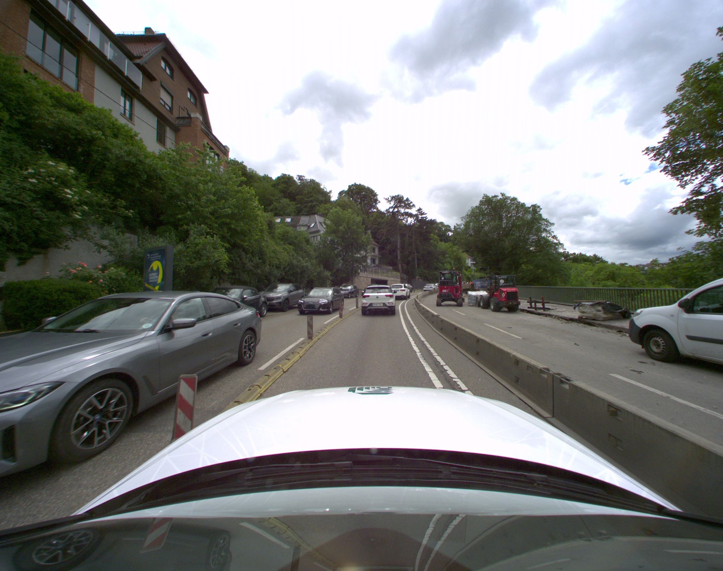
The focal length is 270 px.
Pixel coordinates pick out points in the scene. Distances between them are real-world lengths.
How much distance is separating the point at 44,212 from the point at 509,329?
15.8 meters

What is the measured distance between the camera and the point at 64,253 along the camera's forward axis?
10.4 m

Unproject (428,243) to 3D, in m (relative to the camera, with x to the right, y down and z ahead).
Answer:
(14.91, -9.63, 65.18)

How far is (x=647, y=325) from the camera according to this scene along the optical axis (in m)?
5.69

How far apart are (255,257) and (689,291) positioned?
61.4ft

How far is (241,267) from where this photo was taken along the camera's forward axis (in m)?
16.9

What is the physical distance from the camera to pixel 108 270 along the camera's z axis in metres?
10.5

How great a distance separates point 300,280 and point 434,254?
49324 millimetres

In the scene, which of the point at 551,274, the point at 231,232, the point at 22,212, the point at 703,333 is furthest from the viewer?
the point at 551,274

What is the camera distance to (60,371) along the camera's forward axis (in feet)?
8.16

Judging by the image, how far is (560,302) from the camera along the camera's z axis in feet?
53.1

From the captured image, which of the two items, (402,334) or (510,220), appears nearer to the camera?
(402,334)

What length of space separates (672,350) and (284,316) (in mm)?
12972

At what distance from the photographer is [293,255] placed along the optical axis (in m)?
23.8

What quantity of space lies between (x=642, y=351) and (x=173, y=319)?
9.28 metres

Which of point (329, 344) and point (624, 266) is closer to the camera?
point (329, 344)

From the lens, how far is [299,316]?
14050mm

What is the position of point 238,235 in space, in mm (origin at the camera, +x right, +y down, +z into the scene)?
(-7252, -2706, 15326)

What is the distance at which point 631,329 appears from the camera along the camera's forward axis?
6.02 m

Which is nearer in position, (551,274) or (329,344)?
(329,344)

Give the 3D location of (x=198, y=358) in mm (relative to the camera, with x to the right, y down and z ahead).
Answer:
(-2435, 1069, 3915)

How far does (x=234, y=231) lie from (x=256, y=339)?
12483 millimetres

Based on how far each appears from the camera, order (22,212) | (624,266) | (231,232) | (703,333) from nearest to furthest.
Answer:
(703,333) → (22,212) → (231,232) → (624,266)
